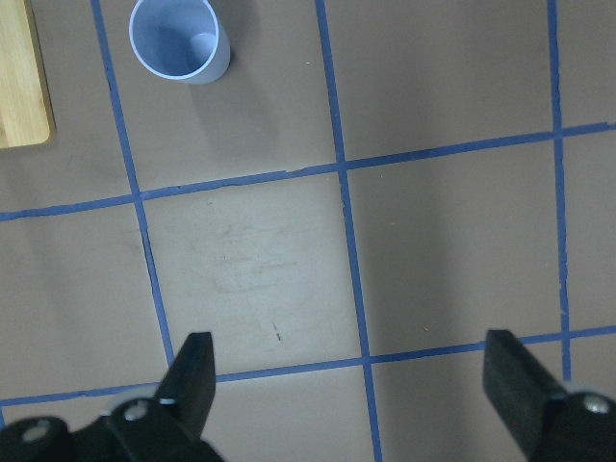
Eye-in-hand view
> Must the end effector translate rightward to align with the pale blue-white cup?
nope
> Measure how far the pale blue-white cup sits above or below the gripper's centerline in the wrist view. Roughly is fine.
up: 172 millimetres
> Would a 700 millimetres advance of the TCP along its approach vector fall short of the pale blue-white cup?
nope
